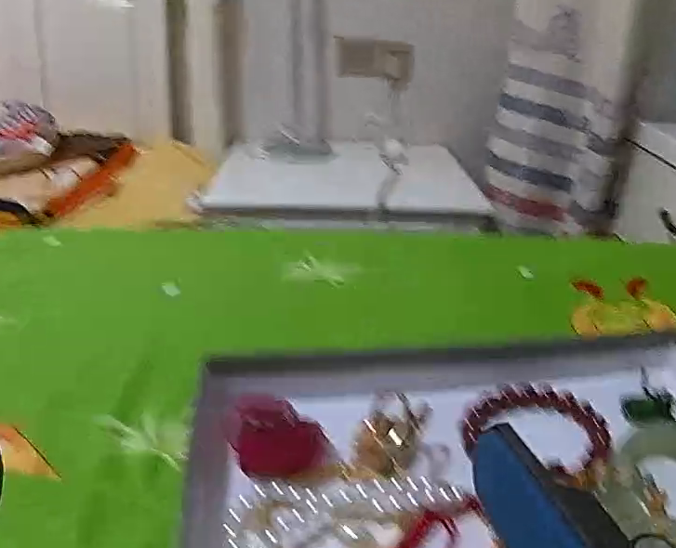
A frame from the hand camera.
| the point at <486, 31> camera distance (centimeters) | 126.2 |
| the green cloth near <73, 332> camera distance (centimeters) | 34.3 |
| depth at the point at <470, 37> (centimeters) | 126.9 |
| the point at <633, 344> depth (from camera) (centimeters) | 31.7 |
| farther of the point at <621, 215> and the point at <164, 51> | point at <164, 51> |
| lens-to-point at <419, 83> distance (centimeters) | 131.6 |
